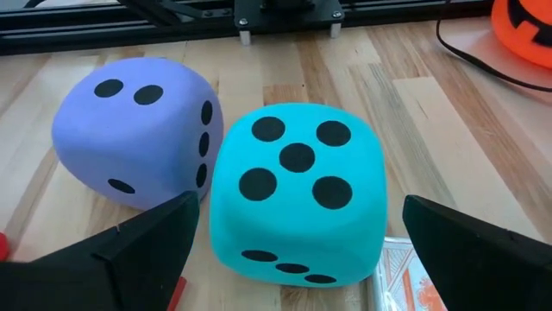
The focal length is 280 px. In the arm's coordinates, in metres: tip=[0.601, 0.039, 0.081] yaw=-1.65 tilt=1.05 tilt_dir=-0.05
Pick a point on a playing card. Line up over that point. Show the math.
Playing card: at (404, 276)
Going straight down, the gripper lands at: (302, 204)
Offset right in the picture ≈ 0.058 m
Offset up in the picture ≈ -0.008 m
Picture right, in the arm's axes = (cos(yaw), sin(yaw)) = (cos(-1.65), sin(-1.65)) = (-0.079, -0.997)
Picture up, in the arm's axes = (-sin(yaw), cos(yaw)) = (0.997, -0.079)
Move = offset right × picture right + offset up × picture up = 0.058 × (-0.079, -0.997) + (-0.008) × (0.997, -0.079) = (-0.013, -0.057) m
New position = tip + move = (0.601, 0.039) + (-0.013, -0.057) = (0.588, -0.018) m
Length of the move = √((-0.013)² + (-0.057)²) = 0.058 m
Already lined up (within 0.02 m)? 0.058 ≥ 0.02, so no
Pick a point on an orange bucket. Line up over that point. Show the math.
Orange bucket: at (523, 31)
Going straight down, the gripper lands at: (302, 204)
Offset right in the picture ≈ 0.228 m
Offset up in the picture ≈ 0.209 m
Picture right, in the arm's axes = (cos(yaw), sin(yaw)) = (cos(-1.65), sin(-1.65)) = (-0.079, -0.997)
Picture up, in the arm's axes = (-sin(yaw), cos(yaw)) = (0.997, -0.079)
Move = offset right × picture right + offset up × picture up = 0.228 × (-0.079, -0.997) + 0.209 × (0.997, -0.079) = (0.190, -0.244) m
New position = tip + move = (0.601, 0.039) + (0.190, -0.244) = (0.791, -0.205) m
Length of the move = √(0.190² + (-0.244)²) = 0.309 m
Already lined up (within 0.02 m)? 0.309 ≥ 0.02, so no
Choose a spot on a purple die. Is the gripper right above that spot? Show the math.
Purple die: at (134, 130)
Going straight down, the gripper lands at: (302, 204)
Offset right in the picture ≈ -0.087 m
Offset up in the picture ≈ 0.051 m
Picture right, in the arm's axes = (cos(yaw), sin(yaw)) = (cos(-1.65), sin(-1.65)) = (-0.079, -0.997)
Picture up, in the arm's axes = (-sin(yaw), cos(yaw)) = (0.997, -0.079)
Move = offset right × picture right + offset up × picture up = -0.087 × (-0.079, -0.997) + 0.051 × (0.997, -0.079) = (0.058, 0.083) m
New position = tip + move = (0.601, 0.039) + (0.058, 0.083) = (0.659, 0.122) m
Length of the move = √(0.058² + 0.083²) = 0.101 m
Lined up (within 0.02 m)? 0.101 ≥ 0.02, so no
